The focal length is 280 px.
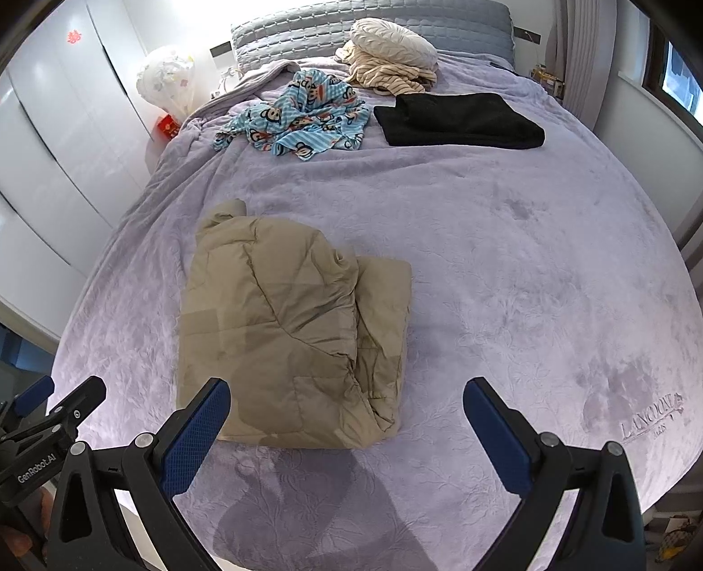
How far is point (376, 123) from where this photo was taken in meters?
0.767

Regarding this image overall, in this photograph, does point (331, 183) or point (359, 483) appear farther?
point (331, 183)

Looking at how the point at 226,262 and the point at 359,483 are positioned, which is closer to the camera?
the point at 359,483

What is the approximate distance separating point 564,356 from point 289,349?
389 millimetres

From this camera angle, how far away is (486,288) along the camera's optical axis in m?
0.402

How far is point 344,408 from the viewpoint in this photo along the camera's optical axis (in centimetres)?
26.0

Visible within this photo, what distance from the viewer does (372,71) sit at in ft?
2.721

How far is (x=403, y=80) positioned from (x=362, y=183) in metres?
0.631

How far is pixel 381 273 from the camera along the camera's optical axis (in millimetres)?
354

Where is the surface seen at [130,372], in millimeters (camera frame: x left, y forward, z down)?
(419, 386, 157)

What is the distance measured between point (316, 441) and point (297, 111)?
0.801m

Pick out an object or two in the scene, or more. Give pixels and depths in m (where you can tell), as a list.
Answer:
- folded black garment (457,118): 0.633 m
- blue striped monkey-print garment (304,116): 0.705 m
- pillow (390,53)

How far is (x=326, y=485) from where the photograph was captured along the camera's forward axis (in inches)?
10.53

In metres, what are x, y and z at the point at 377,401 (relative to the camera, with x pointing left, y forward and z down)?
(-0.027, 0.263, 0.117)

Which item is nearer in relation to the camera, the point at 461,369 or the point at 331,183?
the point at 461,369

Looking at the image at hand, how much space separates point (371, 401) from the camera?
0.868ft

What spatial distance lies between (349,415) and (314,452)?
9.7 cm

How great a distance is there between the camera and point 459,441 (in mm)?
286
